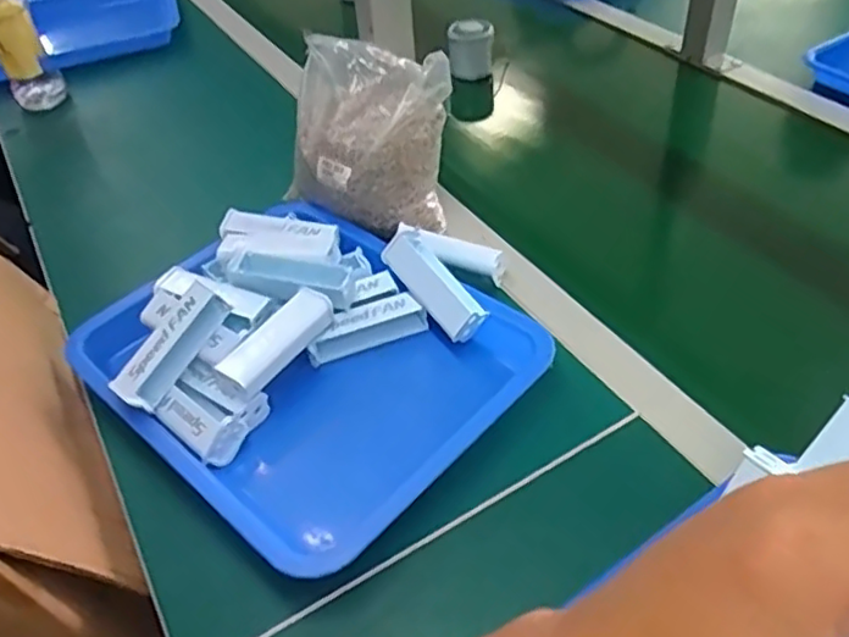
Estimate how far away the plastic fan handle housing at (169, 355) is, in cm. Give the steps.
Opposite edges: (216, 294), (127, 404)
Physical span ≈ 10.5 cm
Span in pixels = √((216 - 127)² + (404 - 294)²) = 141 px
Focal length ≈ 740 px
Distance = focal length · physical span / span in pixels = 740 · 10.5 / 141 = 55.1 cm
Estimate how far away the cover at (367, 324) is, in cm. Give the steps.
Opposite edges: (307, 348), (424, 309)
Physical span ≈ 10.1 cm
Span in pixels = √((424 - 307)² + (348 - 309)²) = 123 px
Distance = focal length · physical span / span in pixels = 740 · 10.1 / 123 = 60.8 cm
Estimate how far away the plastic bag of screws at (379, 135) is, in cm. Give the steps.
Opposite edges: (369, 42), (369, 230)
Physical span ≈ 17.4 cm
Span in pixels = 230 - 42 = 188 px
Distance = focal length · physical span / span in pixels = 740 · 17.4 / 188 = 68.5 cm
